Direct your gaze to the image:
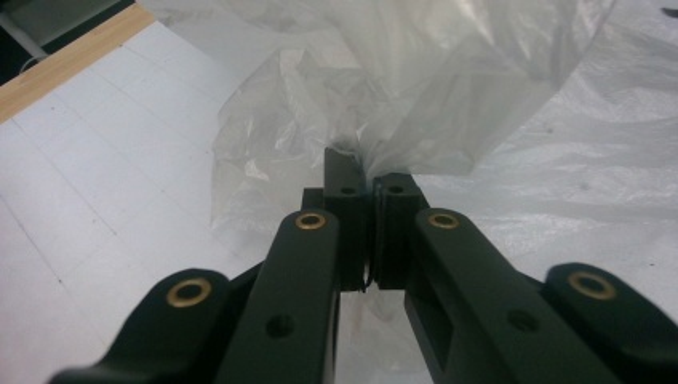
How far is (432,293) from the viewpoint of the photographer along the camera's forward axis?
77mm

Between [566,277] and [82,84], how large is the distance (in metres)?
0.303

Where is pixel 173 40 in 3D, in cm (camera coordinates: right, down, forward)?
(-12.4, -11.3, 25.7)

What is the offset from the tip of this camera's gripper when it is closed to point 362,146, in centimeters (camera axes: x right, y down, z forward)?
(0.2, -1.0, 0.2)

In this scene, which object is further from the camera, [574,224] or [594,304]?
[574,224]

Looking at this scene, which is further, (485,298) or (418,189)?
(418,189)

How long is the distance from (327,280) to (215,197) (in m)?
0.123

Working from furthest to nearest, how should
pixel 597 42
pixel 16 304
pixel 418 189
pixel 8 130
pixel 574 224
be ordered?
pixel 8 130, pixel 597 42, pixel 16 304, pixel 574 224, pixel 418 189

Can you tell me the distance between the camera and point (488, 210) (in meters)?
0.144

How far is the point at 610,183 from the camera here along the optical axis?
0.141m

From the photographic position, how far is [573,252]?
0.423ft

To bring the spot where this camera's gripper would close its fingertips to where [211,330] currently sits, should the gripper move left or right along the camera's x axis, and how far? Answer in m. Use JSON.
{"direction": "left", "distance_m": 0.025}

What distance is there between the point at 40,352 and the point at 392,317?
0.471 ft

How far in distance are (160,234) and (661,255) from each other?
0.204 m

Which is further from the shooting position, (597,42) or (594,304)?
(597,42)

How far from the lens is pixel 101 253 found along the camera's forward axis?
163 millimetres

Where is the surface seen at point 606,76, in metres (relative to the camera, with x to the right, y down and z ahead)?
(0.134, -0.058, 0.172)

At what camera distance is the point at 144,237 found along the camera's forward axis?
164 millimetres

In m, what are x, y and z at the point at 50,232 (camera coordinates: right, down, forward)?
(-0.147, 0.020, 0.175)

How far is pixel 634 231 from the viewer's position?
0.130 meters

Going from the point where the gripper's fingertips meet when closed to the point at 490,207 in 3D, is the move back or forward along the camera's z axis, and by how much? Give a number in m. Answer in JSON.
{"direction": "forward", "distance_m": 0.036}

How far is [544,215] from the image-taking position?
138 millimetres

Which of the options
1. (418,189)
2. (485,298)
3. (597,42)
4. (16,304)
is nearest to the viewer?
(485,298)

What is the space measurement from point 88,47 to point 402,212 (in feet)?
1.135

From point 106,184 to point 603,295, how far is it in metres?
0.216

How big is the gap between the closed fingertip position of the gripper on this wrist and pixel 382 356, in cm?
6.4

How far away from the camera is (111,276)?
15.6cm
